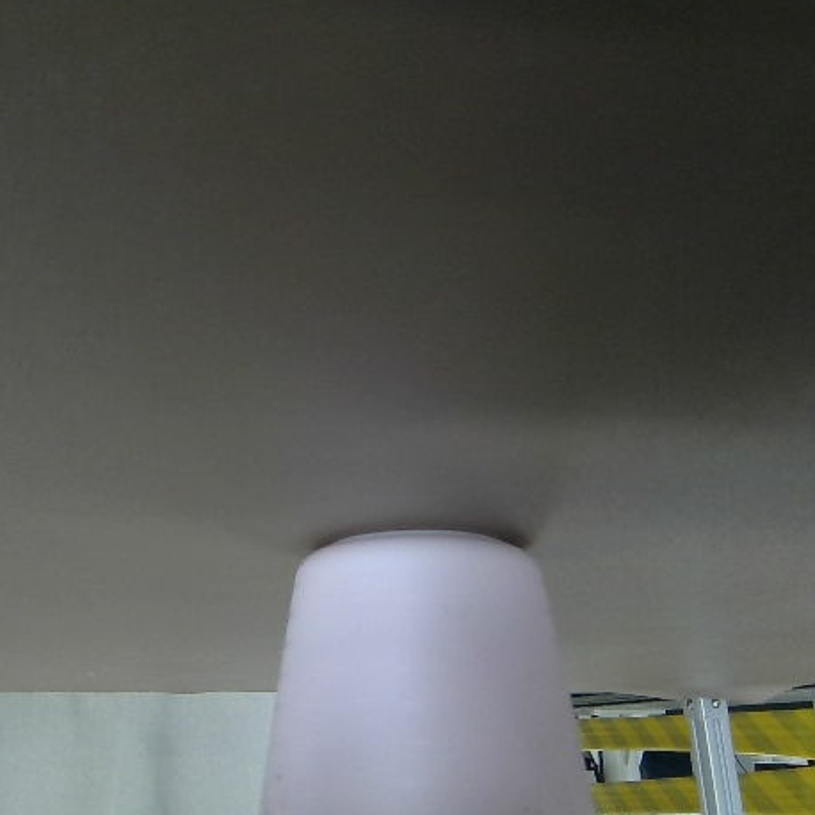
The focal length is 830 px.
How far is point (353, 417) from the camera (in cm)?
11.7
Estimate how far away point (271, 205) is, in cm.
7.0
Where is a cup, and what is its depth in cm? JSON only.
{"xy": [413, 689], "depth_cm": 15.9}
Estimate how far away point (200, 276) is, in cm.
8.1
